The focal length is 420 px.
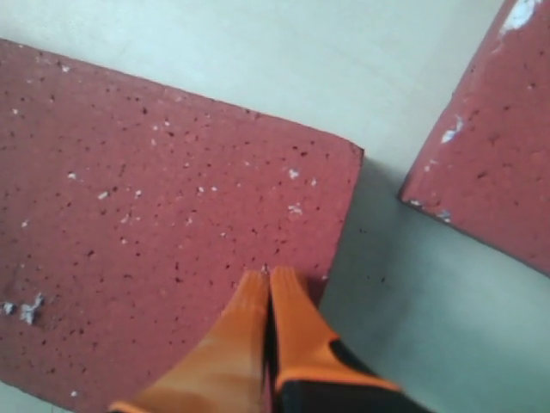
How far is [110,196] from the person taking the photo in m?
0.142

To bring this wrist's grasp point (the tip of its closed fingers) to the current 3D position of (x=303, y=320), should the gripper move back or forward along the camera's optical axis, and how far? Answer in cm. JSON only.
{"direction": "back", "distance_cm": 3.2}

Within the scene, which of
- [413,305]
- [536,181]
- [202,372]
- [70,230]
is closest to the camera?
[202,372]

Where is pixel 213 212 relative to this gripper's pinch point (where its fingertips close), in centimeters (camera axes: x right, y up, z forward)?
(-1.9, 2.4, 1.6)

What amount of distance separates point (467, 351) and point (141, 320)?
12.9 cm

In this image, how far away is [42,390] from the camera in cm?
14.8

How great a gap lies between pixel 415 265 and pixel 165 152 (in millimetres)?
110

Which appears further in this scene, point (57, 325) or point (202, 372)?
point (57, 325)

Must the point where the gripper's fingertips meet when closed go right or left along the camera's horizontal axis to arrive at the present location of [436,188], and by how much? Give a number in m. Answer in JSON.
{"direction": "right", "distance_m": 0.048}

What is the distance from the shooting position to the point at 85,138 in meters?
0.143

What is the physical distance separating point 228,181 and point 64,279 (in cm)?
6.7

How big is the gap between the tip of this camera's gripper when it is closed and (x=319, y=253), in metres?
0.022

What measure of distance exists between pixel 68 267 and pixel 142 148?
0.048 meters

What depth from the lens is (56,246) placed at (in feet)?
0.479

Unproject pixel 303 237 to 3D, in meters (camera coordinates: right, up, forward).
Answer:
(0.009, -0.015, 0.132)

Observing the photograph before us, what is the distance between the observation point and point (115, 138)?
0.464 feet

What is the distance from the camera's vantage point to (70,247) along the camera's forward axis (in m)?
0.145

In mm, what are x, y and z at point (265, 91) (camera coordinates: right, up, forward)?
(-3, 43, 187)

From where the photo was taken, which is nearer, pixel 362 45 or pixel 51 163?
pixel 51 163

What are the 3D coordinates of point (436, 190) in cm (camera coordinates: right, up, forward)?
(4.8, -0.1, 12.5)

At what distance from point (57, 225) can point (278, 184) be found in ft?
0.255

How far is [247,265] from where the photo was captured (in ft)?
0.441

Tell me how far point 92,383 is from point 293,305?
92mm

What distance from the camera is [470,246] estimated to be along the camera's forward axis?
0.565 ft

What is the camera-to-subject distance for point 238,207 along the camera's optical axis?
0.442 feet

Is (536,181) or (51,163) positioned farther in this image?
(51,163)

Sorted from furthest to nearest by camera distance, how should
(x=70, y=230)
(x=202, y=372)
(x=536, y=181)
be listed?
1. (x=70, y=230)
2. (x=536, y=181)
3. (x=202, y=372)
